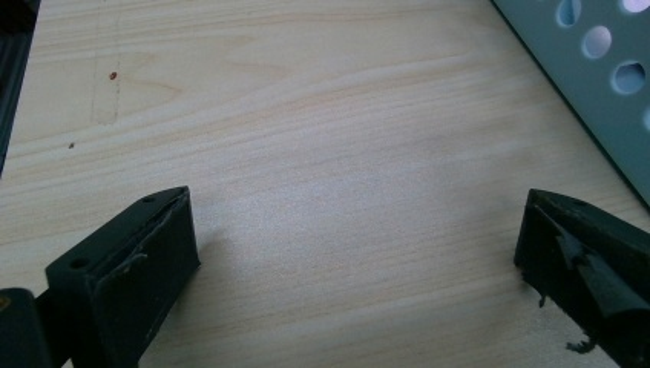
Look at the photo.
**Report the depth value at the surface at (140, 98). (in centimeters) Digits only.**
12.3

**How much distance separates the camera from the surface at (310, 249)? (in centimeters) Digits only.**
9.7

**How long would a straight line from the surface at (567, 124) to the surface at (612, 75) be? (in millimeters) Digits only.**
21

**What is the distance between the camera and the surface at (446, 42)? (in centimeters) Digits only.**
13.6

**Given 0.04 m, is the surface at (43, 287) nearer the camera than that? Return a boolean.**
false

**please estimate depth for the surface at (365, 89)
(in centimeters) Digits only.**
12.4

